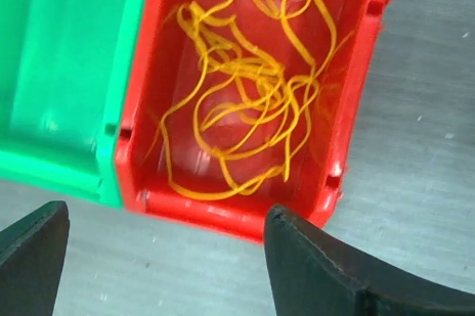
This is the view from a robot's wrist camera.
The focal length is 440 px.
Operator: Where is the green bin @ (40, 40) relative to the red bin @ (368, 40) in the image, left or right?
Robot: Left
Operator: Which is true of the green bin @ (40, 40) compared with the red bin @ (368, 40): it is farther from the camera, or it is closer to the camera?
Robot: Farther
